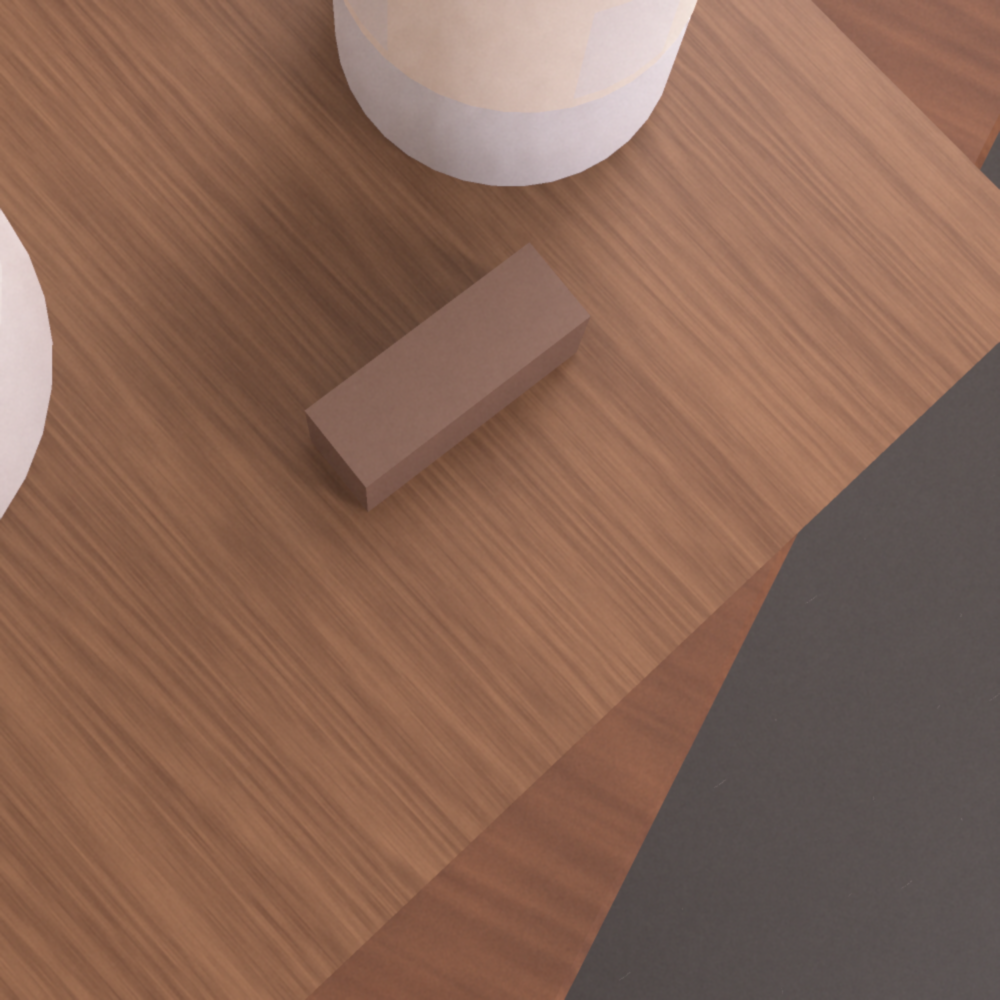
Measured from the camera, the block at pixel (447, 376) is 34.1 centimetres away.
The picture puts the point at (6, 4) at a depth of 37.8 centimetres.
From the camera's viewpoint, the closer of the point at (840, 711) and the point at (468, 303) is the point at (468, 303).
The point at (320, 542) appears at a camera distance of 36.1 centimetres.
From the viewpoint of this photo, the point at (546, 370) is 36.5 centimetres away.
